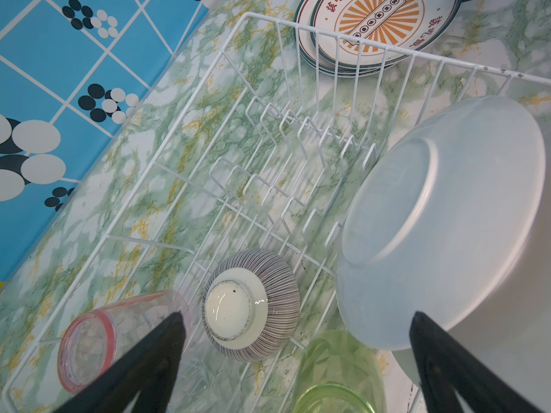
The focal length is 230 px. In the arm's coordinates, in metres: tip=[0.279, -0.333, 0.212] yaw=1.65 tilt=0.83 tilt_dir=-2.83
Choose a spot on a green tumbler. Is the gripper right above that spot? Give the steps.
Green tumbler: at (339, 384)
Where the gripper would land: (334, 293)
Gap right in the image: about 0.009 m
Gap up in the image: about -0.049 m
Image right, in the arm's axes = (cos(yaw), sin(yaw)) = (cos(1.65), sin(1.65)) = (-0.079, 0.997)
Image up, in the arm's axes = (-sin(yaw), cos(yaw)) = (-0.997, -0.079)
Move = gap right * image right + gap up * image up = 0.009 * (-0.079, 0.997) + (-0.049) * (-0.997, -0.079) = (0.048, 0.013) m
New position = tip + move = (0.279, -0.333) + (0.048, 0.013) = (0.327, -0.320) m
Distance to move = sqrt(0.048^2 + 0.013^2) = 0.050 m
Lined up (within 0.02 m)? 0.050 >= 0.02, so no
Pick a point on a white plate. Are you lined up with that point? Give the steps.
White plate: at (406, 23)
Where the gripper would land: (334, 293)
Gap right in the image: about 0.127 m
Gap up in the image: about 0.341 m
Image right, in the arm's axes = (cos(yaw), sin(yaw)) = (cos(1.65), sin(1.65)) = (-0.079, 0.997)
Image up, in the arm's axes = (-sin(yaw), cos(yaw)) = (-0.997, -0.079)
Move = gap right * image right + gap up * image up = 0.127 * (-0.079, 0.997) + 0.341 * (-0.997, -0.079) = (-0.350, 0.100) m
New position = tip + move = (0.279, -0.333) + (-0.350, 0.100) = (-0.071, -0.233) m
Distance to move = sqrt((-0.350)^2 + 0.100^2) = 0.364 m
Lined up (within 0.02 m)? 0.364 >= 0.02, so no
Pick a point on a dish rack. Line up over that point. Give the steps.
Dish rack: at (314, 125)
Where the gripper would land: (334, 293)
Gap right in the image: about -0.015 m
Gap up in the image: about 0.216 m
Image right, in the arm's axes = (cos(yaw), sin(yaw)) = (cos(1.65), sin(1.65)) = (-0.079, 0.997)
Image up, in the arm's axes = (-sin(yaw), cos(yaw)) = (-0.997, -0.079)
Move = gap right * image right + gap up * image up = -0.015 * (-0.079, 0.997) + 0.216 * (-0.997, -0.079) = (-0.214, -0.032) m
New position = tip + move = (0.279, -0.333) + (-0.214, -0.032) = (0.065, -0.365) m
Distance to move = sqrt((-0.214)^2 + (-0.032)^2) = 0.216 m
Lined up already (within 0.02 m)? 0.216 >= 0.02, so no
